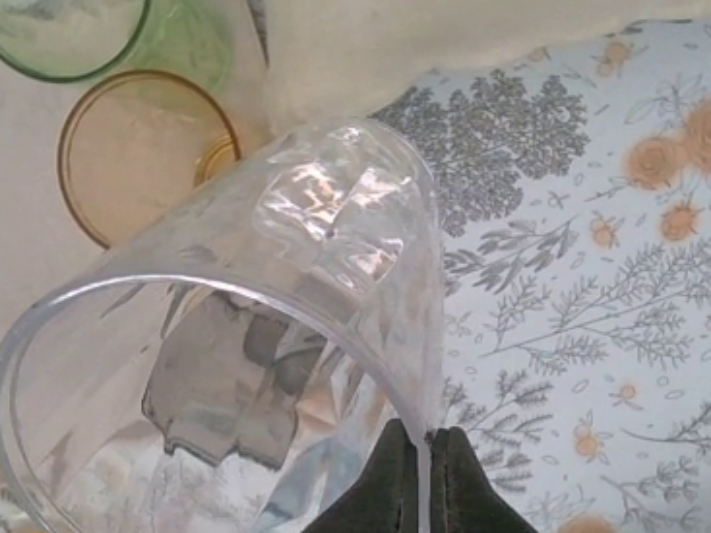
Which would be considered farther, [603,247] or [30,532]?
[30,532]

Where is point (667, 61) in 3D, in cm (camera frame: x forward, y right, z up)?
(44.1, 18.3, 12.0)

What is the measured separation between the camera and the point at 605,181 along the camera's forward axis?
45.0 centimetres

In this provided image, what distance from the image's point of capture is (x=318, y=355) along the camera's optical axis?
8.06 inches

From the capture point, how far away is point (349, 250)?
0.608ft

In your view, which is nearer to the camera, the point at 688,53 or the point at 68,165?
the point at 68,165

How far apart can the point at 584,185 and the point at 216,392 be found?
0.32m

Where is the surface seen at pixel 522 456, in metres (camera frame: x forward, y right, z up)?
(0.467, 0.105, -0.120)

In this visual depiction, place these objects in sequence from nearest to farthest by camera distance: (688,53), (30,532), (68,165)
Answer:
(68,165), (688,53), (30,532)

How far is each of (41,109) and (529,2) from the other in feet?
1.02

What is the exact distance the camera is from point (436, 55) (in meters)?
0.39

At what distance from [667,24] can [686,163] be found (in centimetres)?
8.1

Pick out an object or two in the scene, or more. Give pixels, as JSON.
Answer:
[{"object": "clear glass", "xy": [225, 367]}]

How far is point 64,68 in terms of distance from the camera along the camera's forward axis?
1.187ft

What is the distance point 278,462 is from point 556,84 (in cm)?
33.6

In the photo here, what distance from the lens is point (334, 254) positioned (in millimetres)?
179

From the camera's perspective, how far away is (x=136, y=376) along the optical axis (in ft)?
0.59

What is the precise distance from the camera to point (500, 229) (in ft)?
1.52
